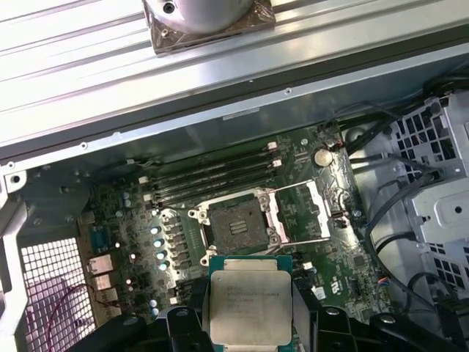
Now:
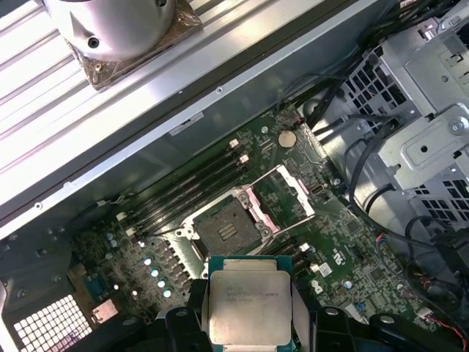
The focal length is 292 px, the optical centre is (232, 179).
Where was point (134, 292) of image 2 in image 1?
[132, 256]
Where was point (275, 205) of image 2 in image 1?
[291, 217]
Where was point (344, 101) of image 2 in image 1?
[388, 139]
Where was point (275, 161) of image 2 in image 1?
[305, 175]
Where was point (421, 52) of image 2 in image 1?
out of view
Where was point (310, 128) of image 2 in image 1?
[348, 154]
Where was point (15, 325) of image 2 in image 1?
[22, 250]
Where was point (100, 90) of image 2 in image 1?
[159, 55]
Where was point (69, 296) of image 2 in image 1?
[73, 239]
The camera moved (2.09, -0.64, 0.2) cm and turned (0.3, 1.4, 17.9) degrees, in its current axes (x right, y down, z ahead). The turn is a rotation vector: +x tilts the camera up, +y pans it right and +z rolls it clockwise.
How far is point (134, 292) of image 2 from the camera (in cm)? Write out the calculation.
Match in image 1: (132, 256)
Lens distortion: small
Without the rotation = (132, 256) rotated by (-0.3, -1.4, -17.9) degrees = (153, 287)
Disparity in x = 153 - 134 = 19 px
Pixels from centre = 153 - 232 = -79 px
Depth = (focal length × move right - pixels from centre × move ahead) / disparity = (292 × 2.09 - (-79) × 0.2) / 19 = (610.28 - (-15.8)) / 19 = 626.08 / 19 = 33.0 cm
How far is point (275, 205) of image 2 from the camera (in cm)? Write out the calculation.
Match in image 1: (291, 217)
Lens distortion: small
Without the rotation = (291, 217) rotated by (-0.3, -1.4, -17.9) degrees = (293, 200)
Disparity in x = 293 - 275 = 18 px
Pixels from centre = 293 - 232 = 61 px
Depth = (focal length × move right - pixels from centre × move ahead) / disparity = (292 × 2.09 - 61 × 0.2) / 18 = (610.28 - 12.2) / 18 = 598.08 / 18 = 33.2 cm
